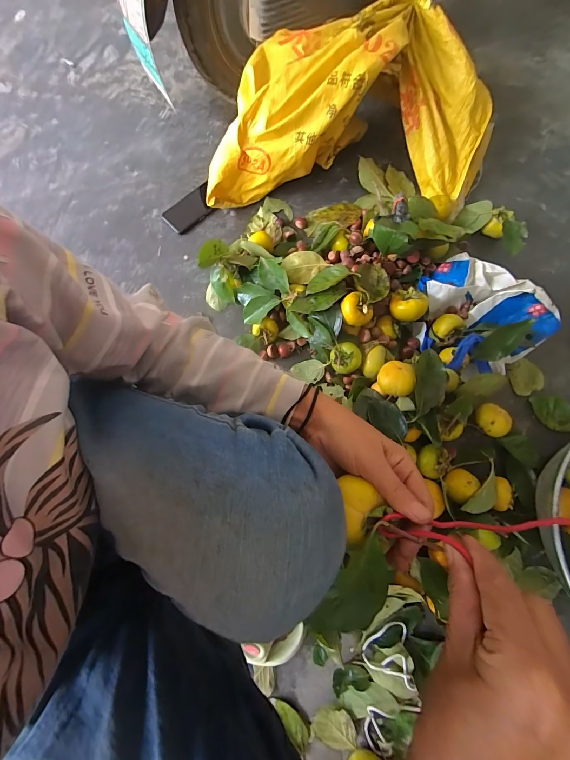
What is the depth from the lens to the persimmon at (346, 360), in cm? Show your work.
Opposite edges: (346, 341), (346, 375)
Physical size parallel to the image plane ≈ 7.0 cm
Size in the image = 375 - 341 = 34 px
Focal length ≈ 310 px
Distance = focal length · physical size / size in the image = 310 · 7.0 / 34 = 63.8 cm
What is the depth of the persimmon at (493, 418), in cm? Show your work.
Opposite edges: (475, 421), (512, 421)
Physical size parallel to the image plane ≈ 7.5 cm
Size in the image = 512 - 475 = 37 px
Distance = focal length · physical size / size in the image = 310 · 7.5 / 37 = 62.8 cm
